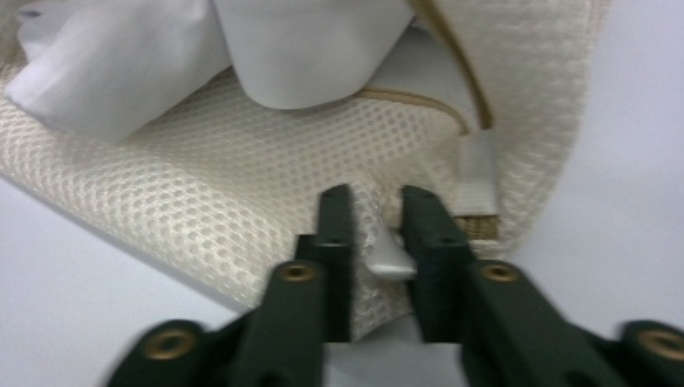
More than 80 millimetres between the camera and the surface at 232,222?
Yes.
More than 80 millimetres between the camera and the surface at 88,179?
Yes.
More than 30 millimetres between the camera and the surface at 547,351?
Yes.
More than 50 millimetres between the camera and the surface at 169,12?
Yes.
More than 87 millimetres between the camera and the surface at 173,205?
Yes.
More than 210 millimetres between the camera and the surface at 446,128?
No.
